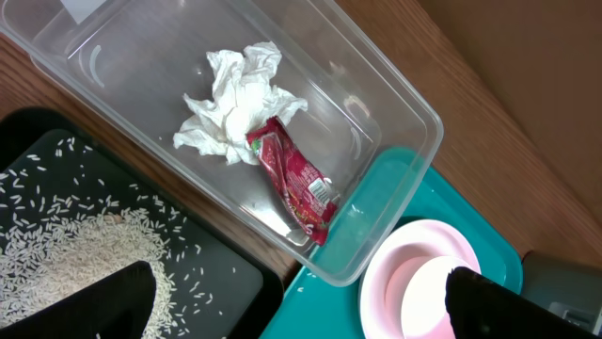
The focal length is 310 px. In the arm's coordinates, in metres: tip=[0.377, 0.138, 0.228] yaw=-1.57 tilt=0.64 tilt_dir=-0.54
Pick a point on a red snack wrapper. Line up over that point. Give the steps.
Red snack wrapper: at (297, 179)
Spot straight below the gripper: (218, 220)
Gap right in the picture ≈ 0.074 m
Gap up in the picture ≈ 0.043 m
Picture right, in the arm's axes = (cos(yaw), sin(yaw)) = (cos(-1.57), sin(-1.57)) = (0.001, -1.000)
Picture up, in the arm's axes = (-sin(yaw), cos(yaw)) = (1.000, 0.001)
Move = gap right · picture right + gap up · picture up = 0.074 · (0.001, -1.000) + 0.043 · (1.000, 0.001) = (0.043, -0.074) m
New position = tip + move = (0.377, 0.138) + (0.043, -0.074) = (0.420, 0.064) m
Length of the move = √(0.043² + (-0.074)²) = 0.086 m
Lined up already (within 0.02 m)? 0.086 ≥ 0.02, so no
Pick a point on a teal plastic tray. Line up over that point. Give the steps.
Teal plastic tray: at (318, 312)
Spot straight below the gripper: (218, 220)
Gap right in the picture ≈ 0.113 m
Gap up in the picture ≈ -0.104 m
Picture right, in the arm's axes = (cos(yaw), sin(yaw)) = (cos(-1.57), sin(-1.57)) = (0.001, -1.000)
Picture up, in the arm's axes = (-sin(yaw), cos(yaw)) = (1.000, 0.001)
Move = gap right · picture right + gap up · picture up = 0.113 · (0.001, -1.000) + (-0.104) · (1.000, 0.001) = (-0.104, -0.113) m
New position = tip + move = (0.377, 0.138) + (-0.104, -0.113) = (0.273, 0.025) m
Length of the move = √((-0.104)² + (-0.113)²) = 0.154 m
Lined up already (within 0.02 m)? 0.154 ≥ 0.02, so no
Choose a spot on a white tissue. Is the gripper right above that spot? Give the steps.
White tissue: at (247, 102)
Spot straight below the gripper: (218, 220)
Gap right in the picture ≈ 0.017 m
Gap up in the picture ≈ 0.110 m
Picture right, in the arm's axes = (cos(yaw), sin(yaw)) = (cos(-1.57), sin(-1.57)) = (0.001, -1.000)
Picture up, in the arm's axes = (-sin(yaw), cos(yaw)) = (1.000, 0.001)
Move = gap right · picture right + gap up · picture up = 0.017 · (0.001, -1.000) + 0.110 · (1.000, 0.001) = (0.110, -0.017) m
New position = tip + move = (0.377, 0.138) + (0.110, -0.017) = (0.487, 0.121) m
Length of the move = √(0.110² + (-0.017)²) = 0.111 m
Lined up (within 0.02 m)? 0.111 ≥ 0.02, so no
